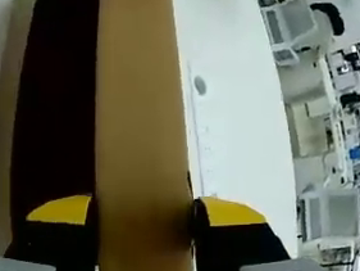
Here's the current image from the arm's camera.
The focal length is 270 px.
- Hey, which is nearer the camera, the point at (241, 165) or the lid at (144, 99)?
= lid at (144, 99)
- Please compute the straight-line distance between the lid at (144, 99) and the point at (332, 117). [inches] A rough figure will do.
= 128
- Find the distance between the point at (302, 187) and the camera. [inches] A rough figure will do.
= 101
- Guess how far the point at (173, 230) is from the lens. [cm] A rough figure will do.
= 11
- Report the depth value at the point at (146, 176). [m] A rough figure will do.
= 0.11
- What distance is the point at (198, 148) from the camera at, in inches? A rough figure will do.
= 19
